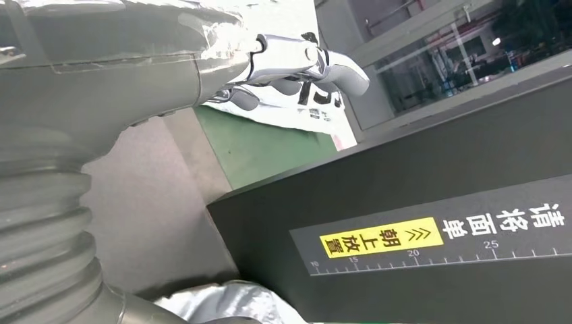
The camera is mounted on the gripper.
Q: To carry the ruler label @ [503, 224] over to the yellow label @ [411, 234], should the arm head toward the right side of the frame?
A. no
B. yes
A: A
Q: If this photo were mirrored left-to-right, would the ruler label @ [503, 224] appear on the left or right of the yellow label @ [411, 234]?
A. right
B. left
A: B
